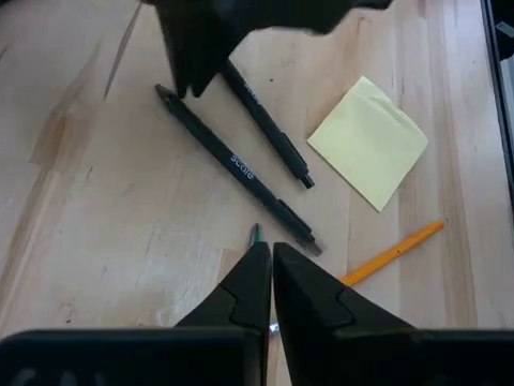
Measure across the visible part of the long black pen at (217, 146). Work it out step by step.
Actual size ~ 14.9 cm
Edge pixels: (156, 85), (321, 252)
Size in the image = sqrt((321 - 156)**2 + (252 - 85)**2) = 235 px
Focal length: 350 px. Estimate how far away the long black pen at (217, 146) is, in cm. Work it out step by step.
Distance = focal length * actual size / size in the image = 350 * 14.9 / 235 = 22.2 cm
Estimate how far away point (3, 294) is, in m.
0.154
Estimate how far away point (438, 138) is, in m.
0.315
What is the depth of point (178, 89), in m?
0.201
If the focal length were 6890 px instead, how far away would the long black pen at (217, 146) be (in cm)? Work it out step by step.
Distance = focal length * actual size / size in the image = 6890 * 14.9 / 235 = 436.9 cm
